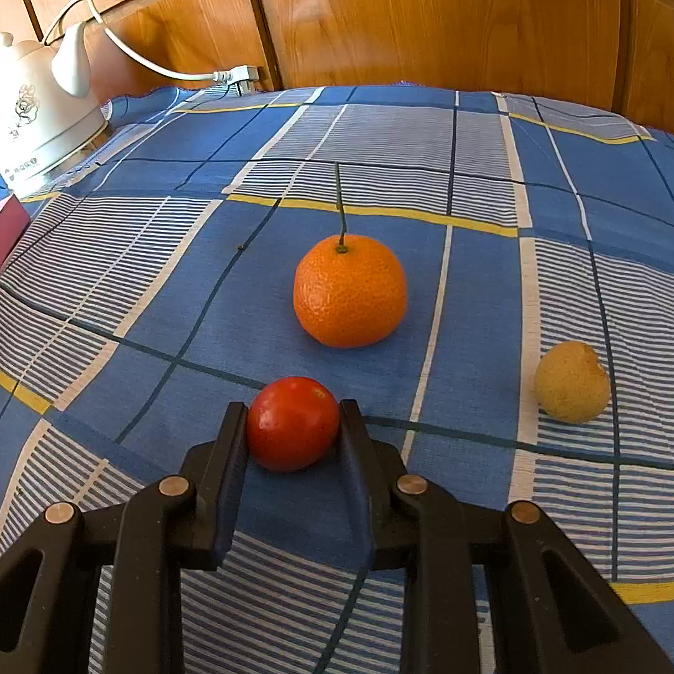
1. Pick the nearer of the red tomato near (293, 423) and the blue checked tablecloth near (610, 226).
the red tomato
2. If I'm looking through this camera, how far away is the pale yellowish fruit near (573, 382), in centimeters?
9.3 centimeters
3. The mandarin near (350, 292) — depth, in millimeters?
124 millimeters
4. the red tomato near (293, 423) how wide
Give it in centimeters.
2.7 centimeters
